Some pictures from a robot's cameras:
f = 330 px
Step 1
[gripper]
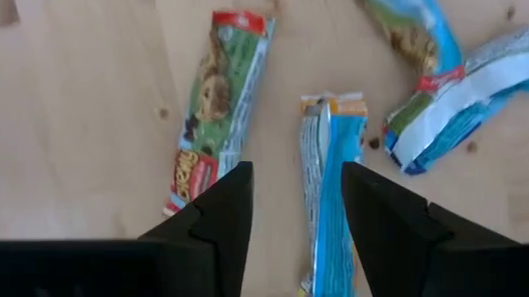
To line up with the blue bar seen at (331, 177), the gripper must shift right.
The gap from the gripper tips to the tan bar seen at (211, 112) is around 92 millimeters.
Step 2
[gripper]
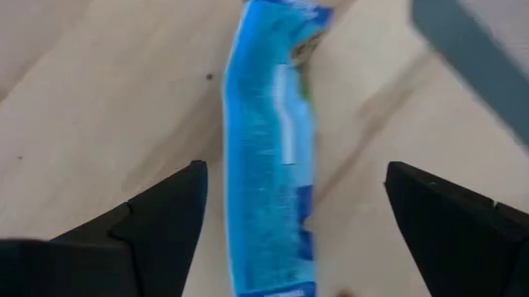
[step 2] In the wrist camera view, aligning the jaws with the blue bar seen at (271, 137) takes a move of 9 millimeters to the left and 4 millimeters up.
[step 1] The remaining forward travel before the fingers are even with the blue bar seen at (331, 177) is 60 millimeters.
